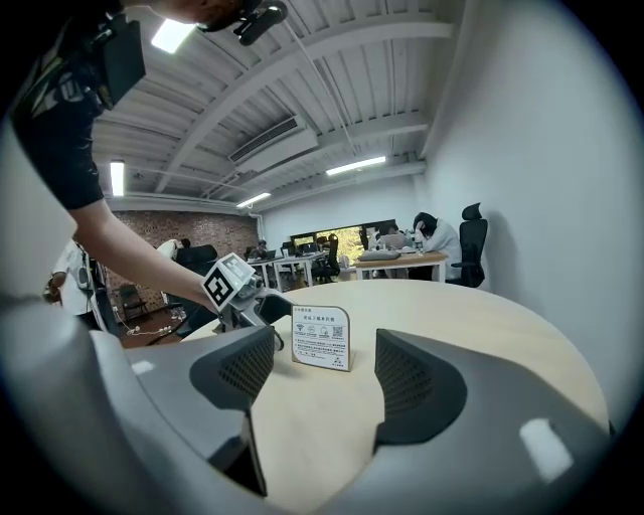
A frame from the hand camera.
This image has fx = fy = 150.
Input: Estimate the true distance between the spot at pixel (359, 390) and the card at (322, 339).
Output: 0.107 metres
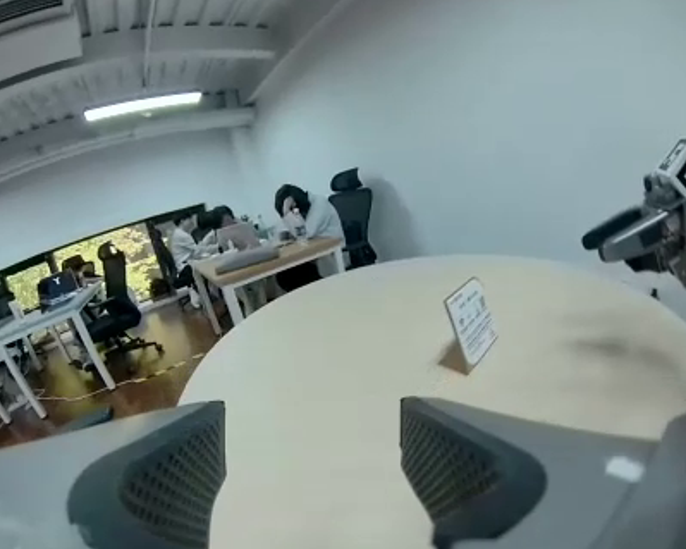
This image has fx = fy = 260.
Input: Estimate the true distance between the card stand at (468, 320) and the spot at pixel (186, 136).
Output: 4.249 metres
